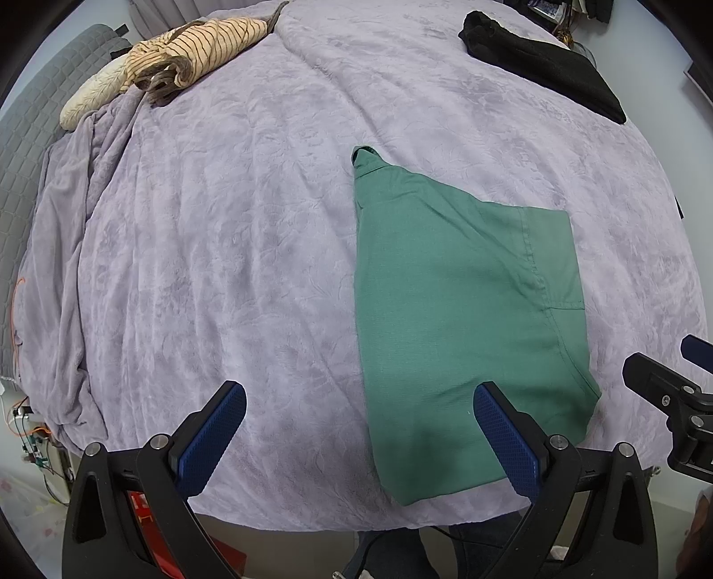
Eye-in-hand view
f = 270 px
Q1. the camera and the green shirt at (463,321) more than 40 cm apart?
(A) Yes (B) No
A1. B

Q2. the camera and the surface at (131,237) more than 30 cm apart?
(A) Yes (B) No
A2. A

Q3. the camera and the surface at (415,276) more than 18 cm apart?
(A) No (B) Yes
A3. B

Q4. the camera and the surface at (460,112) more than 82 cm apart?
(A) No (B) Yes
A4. A

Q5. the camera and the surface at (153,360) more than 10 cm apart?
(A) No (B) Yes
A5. B

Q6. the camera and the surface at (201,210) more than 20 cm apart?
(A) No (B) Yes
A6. B

